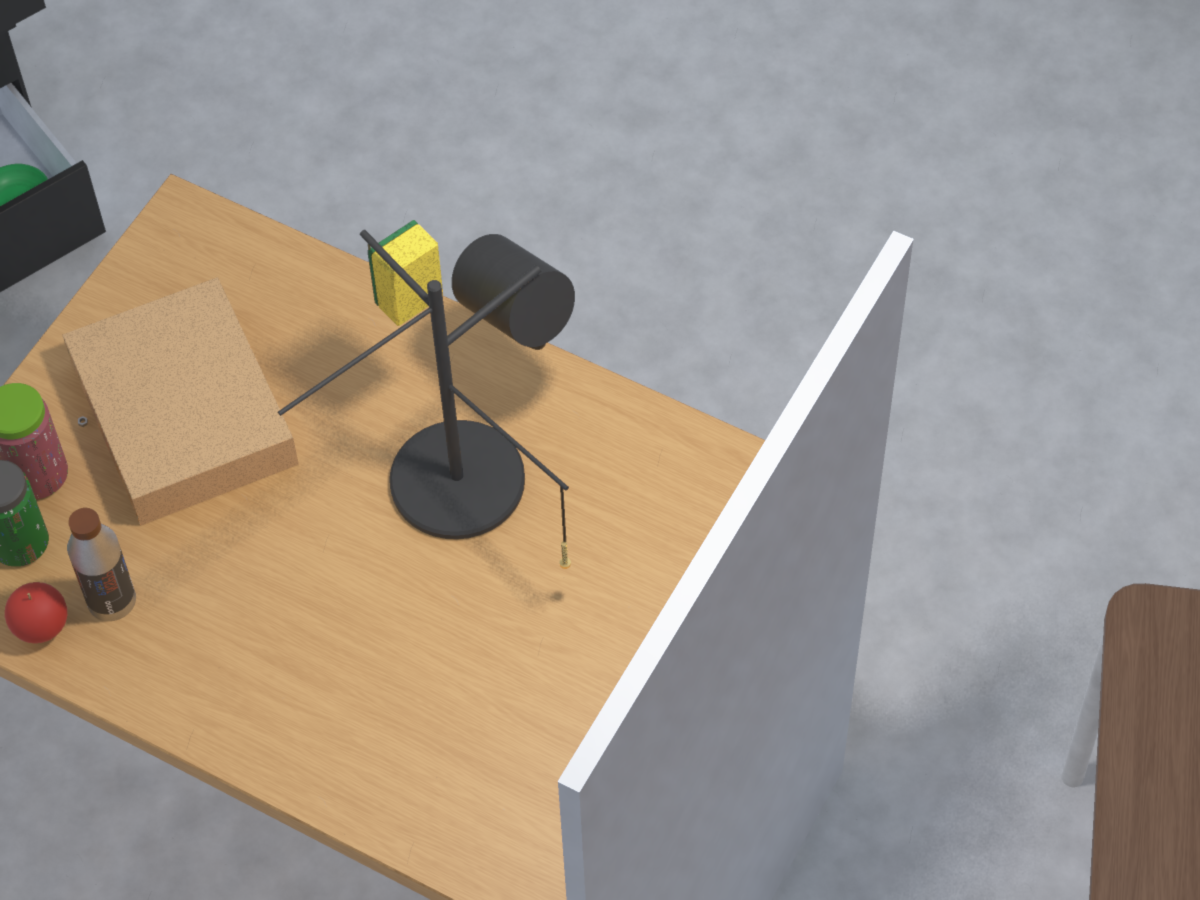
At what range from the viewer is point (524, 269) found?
268.8cm

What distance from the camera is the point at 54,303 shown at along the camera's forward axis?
12.632ft

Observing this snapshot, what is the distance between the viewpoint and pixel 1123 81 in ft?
13.216

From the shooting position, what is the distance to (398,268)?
8.533 ft

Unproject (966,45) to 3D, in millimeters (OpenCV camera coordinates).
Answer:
(549, -606, 4070)

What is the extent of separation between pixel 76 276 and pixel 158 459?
44.54 inches

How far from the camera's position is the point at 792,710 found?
293.3cm

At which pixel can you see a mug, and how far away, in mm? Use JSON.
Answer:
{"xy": [525, 306], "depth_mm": 2685}

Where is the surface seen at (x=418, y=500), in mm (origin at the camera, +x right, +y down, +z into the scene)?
(-189, 53, 2827)

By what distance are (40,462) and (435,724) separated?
0.495m

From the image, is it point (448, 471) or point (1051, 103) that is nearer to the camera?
point (448, 471)

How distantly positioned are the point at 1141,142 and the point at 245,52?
133.8 cm

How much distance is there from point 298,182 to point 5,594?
1.294m

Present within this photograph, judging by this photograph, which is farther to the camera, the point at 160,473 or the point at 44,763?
the point at 44,763

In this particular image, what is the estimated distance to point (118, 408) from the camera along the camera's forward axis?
2846 millimetres

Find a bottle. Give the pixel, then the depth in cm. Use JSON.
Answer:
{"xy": [99, 566], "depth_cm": 268.1}

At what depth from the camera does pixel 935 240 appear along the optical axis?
3880 mm

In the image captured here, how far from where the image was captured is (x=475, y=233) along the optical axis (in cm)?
390.2

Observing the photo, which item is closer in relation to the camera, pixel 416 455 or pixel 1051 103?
pixel 416 455
